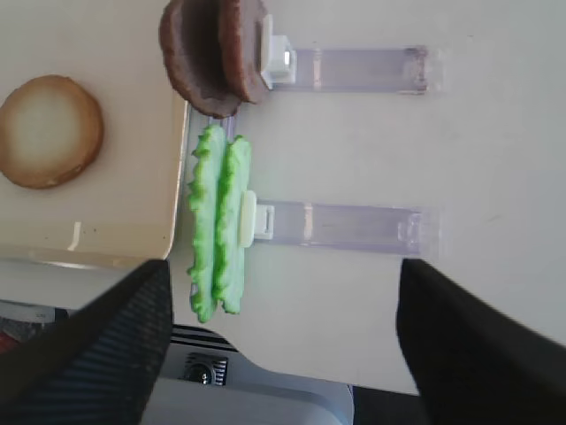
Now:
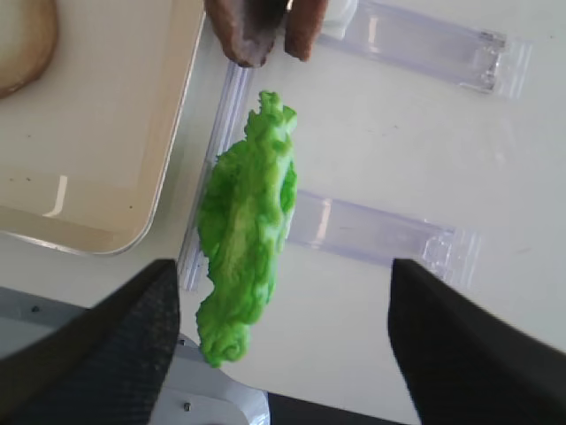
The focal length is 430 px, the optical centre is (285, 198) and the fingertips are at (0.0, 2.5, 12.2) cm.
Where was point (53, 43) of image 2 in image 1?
[100, 134]
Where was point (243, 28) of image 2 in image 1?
[200, 91]
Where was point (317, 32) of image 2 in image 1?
[243, 80]
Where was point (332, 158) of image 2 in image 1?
[305, 171]
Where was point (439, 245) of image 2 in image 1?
[410, 226]
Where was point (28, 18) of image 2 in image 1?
[81, 121]
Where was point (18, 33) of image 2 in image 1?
[75, 133]
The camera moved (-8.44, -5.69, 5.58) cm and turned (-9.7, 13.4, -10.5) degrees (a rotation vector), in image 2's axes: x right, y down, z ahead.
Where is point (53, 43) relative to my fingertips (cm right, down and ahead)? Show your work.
Same point in image 1: (100, 134)
Lens distortion: small
Corrected for the turn = (100, 134) rotated by (9.7, -13.4, 10.5) degrees = (-23, -9)
Disparity in x = -23 − 53 = -76 px
Pixels from centre = -23 − 285 = -308 px
Depth = (focal length × move right − pixels from centre × move ahead) / disparity = (430 × (-8.44) − (-308) × 5.58) / (-76) = (-3629.2 − (-1718.64)) / (-76) = -1910.56 / (-76) = 25.1 cm
Right of the camera ≈ -13.4 cm
Down from the camera ≈ -8.9 cm
From the fingertips = (right, down, depth) − fingertips = (-13.4, -8.9, 25.1) − (0.0, 2.5, 12.2) = (-13.4, -11.4, 12.9) cm
Would the fingertips close on that exact spot? no
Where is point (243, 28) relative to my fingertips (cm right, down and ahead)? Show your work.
Same point in image 1: (200, 91)
Lens distortion: small
Corrected for the turn = (200, 91) rotated by (9.7, -13.4, 10.5) degrees = (111, -28)
Disparity in x = 111 − 243 = -132 px
Pixels from centre = 111 − 285 = -174 px
Depth = (focal length × move right − pixels from centre × move ahead) / disparity = (430 × (-8.44) − (-174) × 5.58) / (-132) = (-3629.2 − (-970.92)) / (-132) = -2658.28 / (-132) = 20.1 cm
Right of the camera = (x − centre x) × depth / focal length = (243 − 285) × 20.1 / 430 = -2.0 cm
Down from the camera = (y − centre y) × depth / focal length = (28 − 198) × 20.1 / 430 = -7.9 cm
From the fingertips = (right, down, depth) − fingertips = (-2.0, -7.9, 20.1) − (0.0, 2.5, 12.2) = (-2.0, -10.4, 7.9) cm
Would the fingertips close on that exact spot? no
